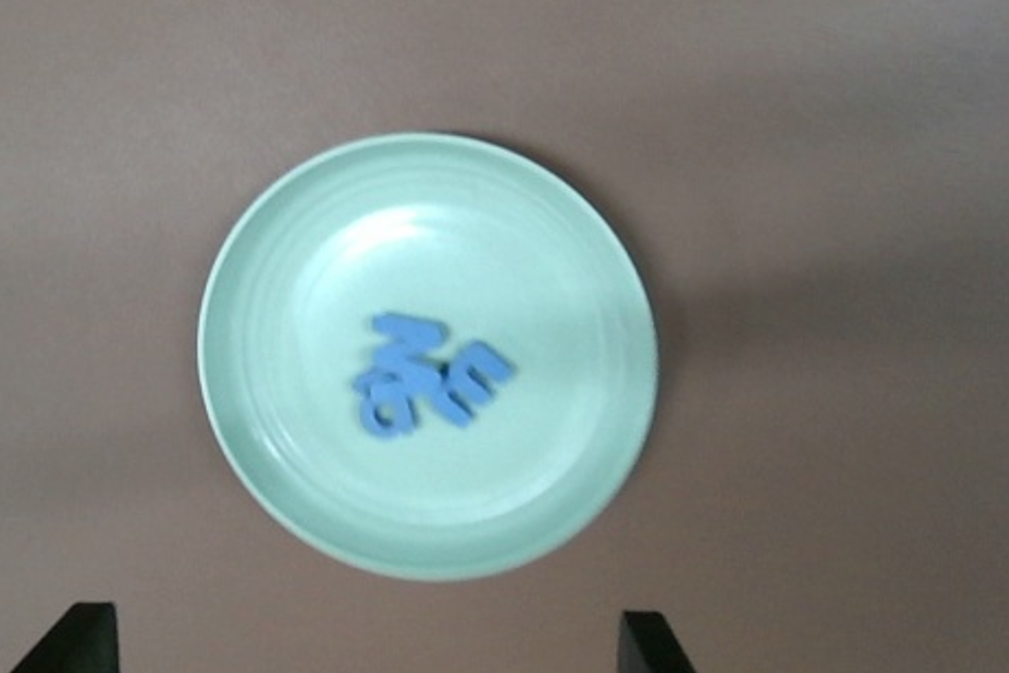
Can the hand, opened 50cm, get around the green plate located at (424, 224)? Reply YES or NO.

YES.

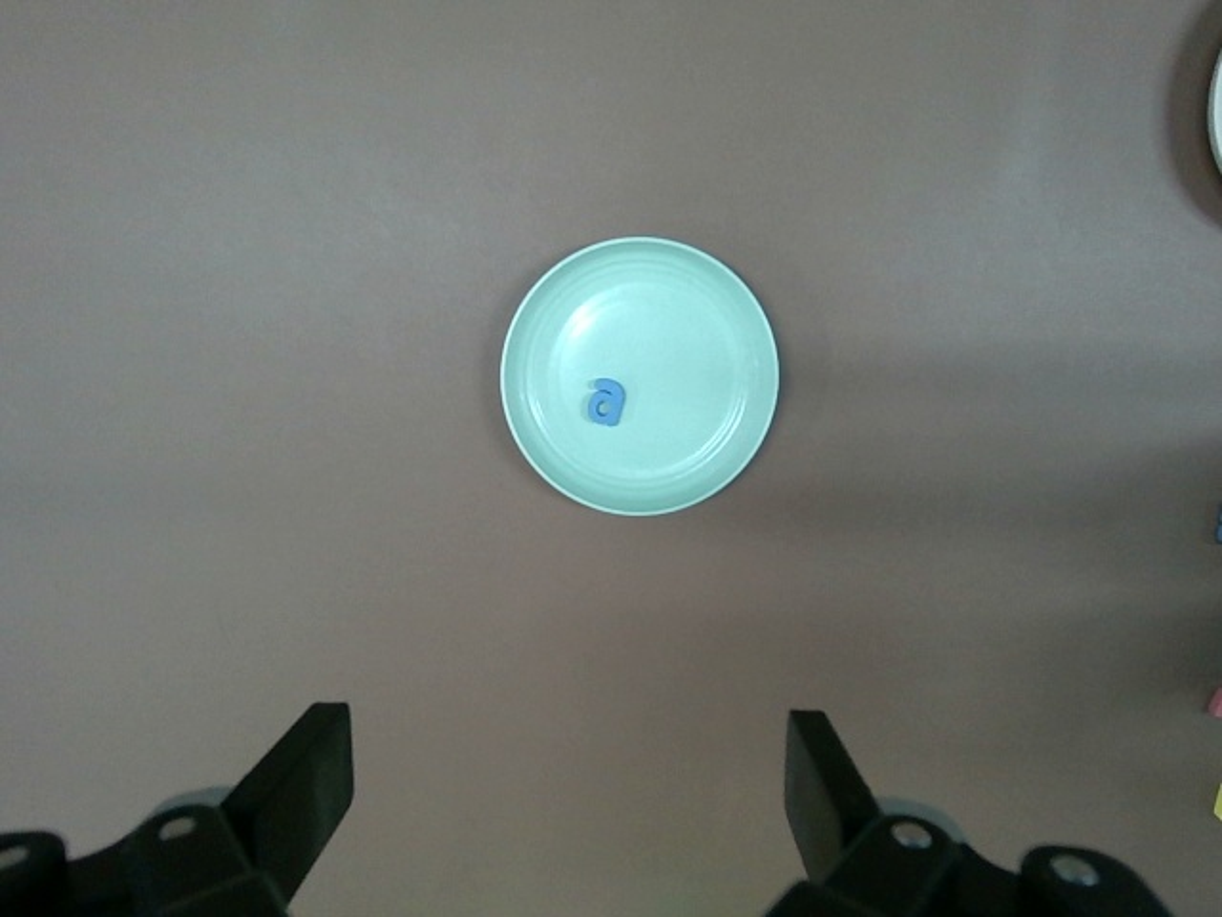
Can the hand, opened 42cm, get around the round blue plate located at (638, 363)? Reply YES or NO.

YES.

